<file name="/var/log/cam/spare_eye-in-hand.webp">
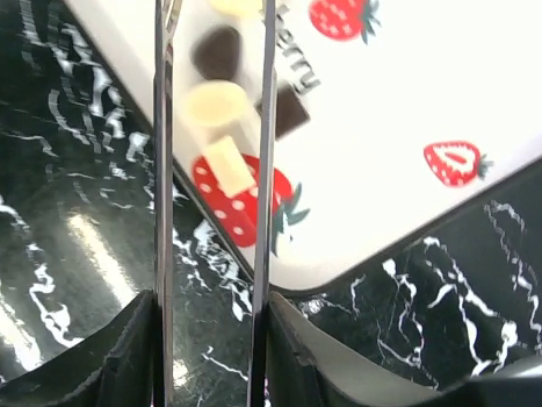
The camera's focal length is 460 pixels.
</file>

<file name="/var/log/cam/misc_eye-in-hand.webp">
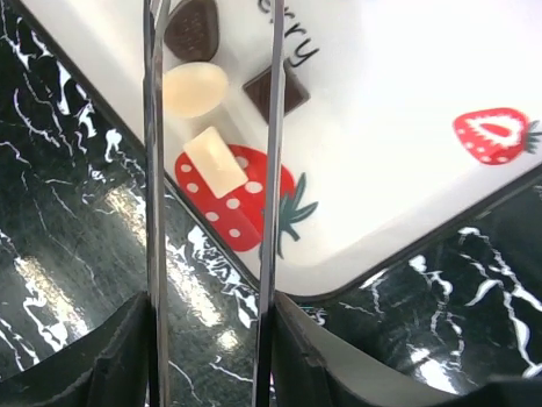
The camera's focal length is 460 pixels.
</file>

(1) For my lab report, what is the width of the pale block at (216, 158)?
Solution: 0.8 inches
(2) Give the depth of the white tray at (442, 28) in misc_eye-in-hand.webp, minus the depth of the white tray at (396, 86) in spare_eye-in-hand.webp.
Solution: -2.5 inches
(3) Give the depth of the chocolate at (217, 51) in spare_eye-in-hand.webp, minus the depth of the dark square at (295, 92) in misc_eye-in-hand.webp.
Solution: 1.6 inches
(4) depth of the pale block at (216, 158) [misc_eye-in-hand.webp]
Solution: 9.9 inches
